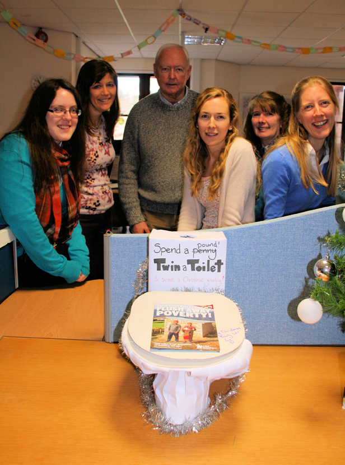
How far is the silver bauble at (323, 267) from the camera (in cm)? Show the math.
Edge pixels: (315, 276), (333, 261)
Actual span ≈ 5.6 cm
Span in pixels = √((333 − 315)² + (276 − 261)²) = 23 px
Focal length ≈ 360 px
Depth = focal length × actual span / span in pixels = 360 × 5.6 / 23 = 87.7 cm
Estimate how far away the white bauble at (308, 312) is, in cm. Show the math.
Edge pixels: (297, 311), (322, 311)
Actual span ≈ 6.4 cm
Span in pixels = 322 − 297 = 25 px
Depth = focal length × actual span / span in pixels = 360 × 6.4 / 25 = 92.2 cm
